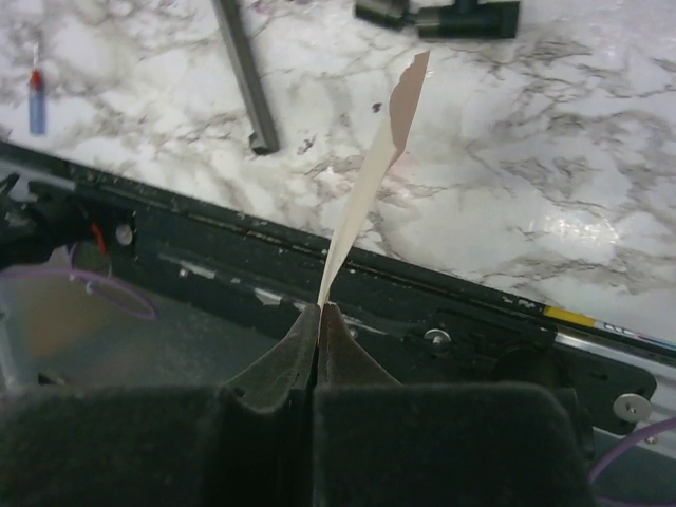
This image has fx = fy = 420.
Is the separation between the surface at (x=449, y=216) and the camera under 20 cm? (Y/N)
N
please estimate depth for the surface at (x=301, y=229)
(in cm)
approx. 45.3 cm
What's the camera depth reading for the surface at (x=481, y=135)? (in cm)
approx. 35.3 cm
